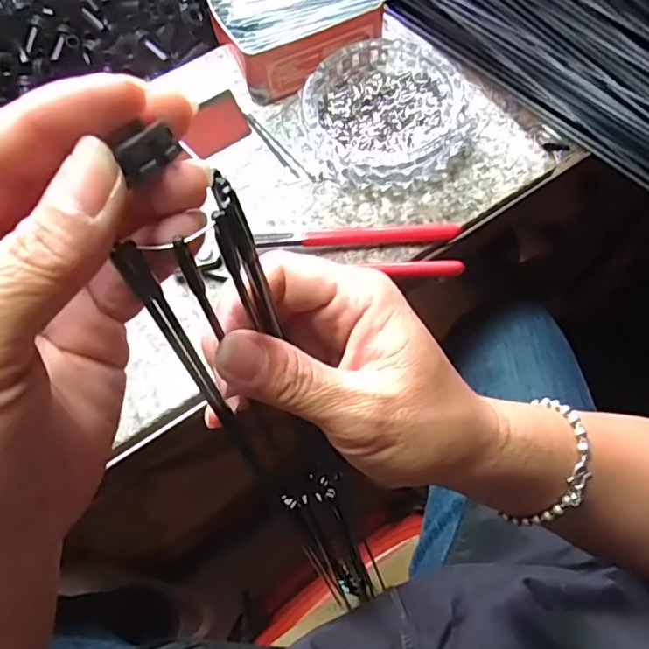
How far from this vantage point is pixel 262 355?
0.572ft

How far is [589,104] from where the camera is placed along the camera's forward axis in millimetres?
451

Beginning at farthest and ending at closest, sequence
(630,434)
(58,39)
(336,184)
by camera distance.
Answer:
(58,39), (336,184), (630,434)

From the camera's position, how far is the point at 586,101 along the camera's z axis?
17.80 inches

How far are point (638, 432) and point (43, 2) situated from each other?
1.803ft

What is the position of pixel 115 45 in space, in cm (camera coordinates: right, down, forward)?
(-17.7, -23.6, 47.9)

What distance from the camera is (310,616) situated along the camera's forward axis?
57.5 cm

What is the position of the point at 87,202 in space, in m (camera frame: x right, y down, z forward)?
(-0.052, -0.027, 0.125)

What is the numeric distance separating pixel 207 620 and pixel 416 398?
78.3 centimetres

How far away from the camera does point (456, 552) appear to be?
1.541ft

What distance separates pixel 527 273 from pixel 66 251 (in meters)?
1.08

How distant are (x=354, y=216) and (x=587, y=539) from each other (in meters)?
0.25

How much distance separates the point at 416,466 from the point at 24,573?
12.0 centimetres

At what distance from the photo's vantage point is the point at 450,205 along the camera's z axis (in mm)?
413

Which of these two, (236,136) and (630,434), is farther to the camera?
(236,136)

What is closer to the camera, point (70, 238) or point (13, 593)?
point (70, 238)

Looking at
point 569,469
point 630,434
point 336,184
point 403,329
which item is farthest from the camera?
point 336,184

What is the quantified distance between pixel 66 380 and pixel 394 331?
0.10m

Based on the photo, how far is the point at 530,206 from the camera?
1024mm

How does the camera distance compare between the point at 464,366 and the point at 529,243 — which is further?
the point at 529,243

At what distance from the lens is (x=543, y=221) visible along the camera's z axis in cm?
102.2

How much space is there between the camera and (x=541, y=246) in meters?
1.05

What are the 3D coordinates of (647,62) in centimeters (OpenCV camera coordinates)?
(25.1, -20.4, 43.9)
